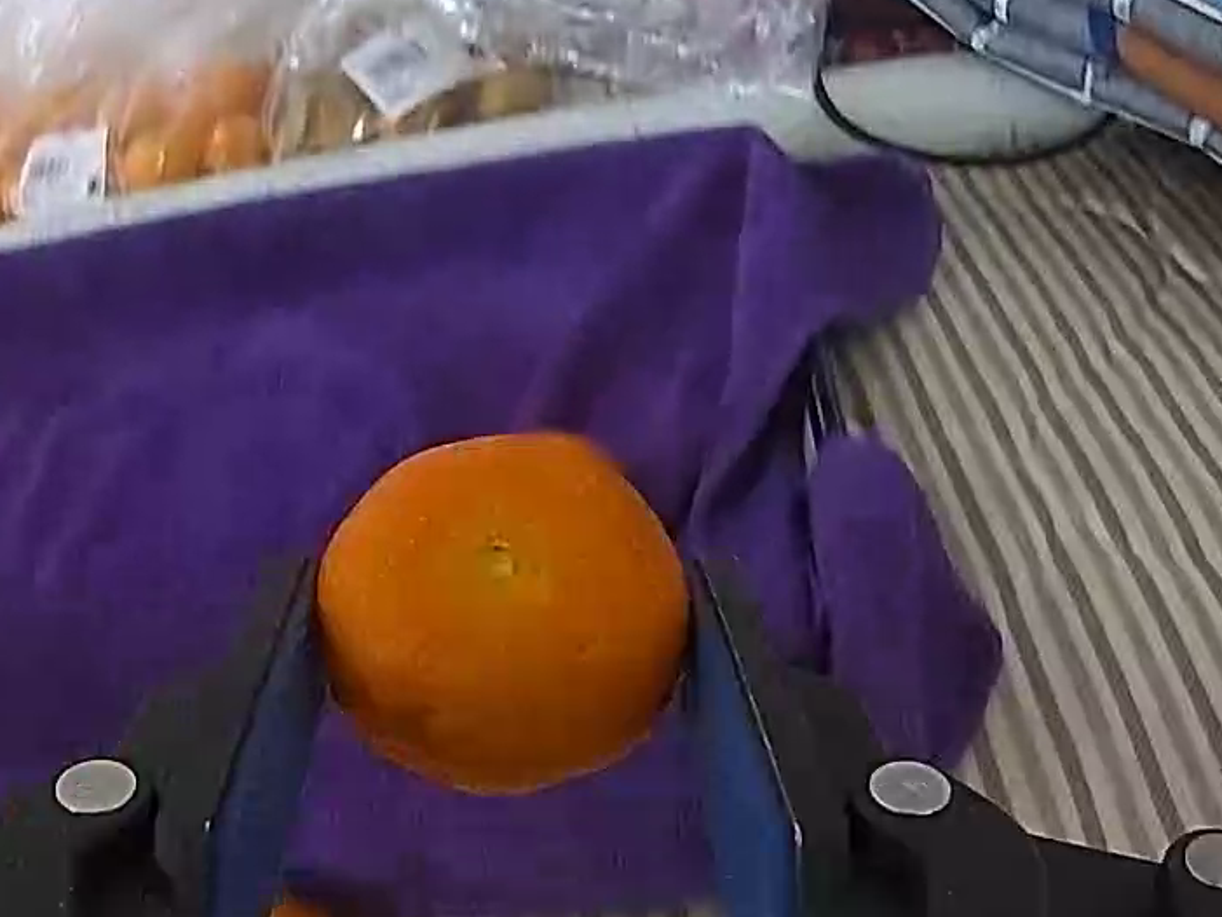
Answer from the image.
Estimate the round orange at x=504, y=607's real width, not how big it looks in the image. Tell me briefly.
Something like 3.7 cm.
How far is the round orange at x=504, y=607 from me, looking through this camera? Tell me briefly.
Somewhere near 10.1 cm.
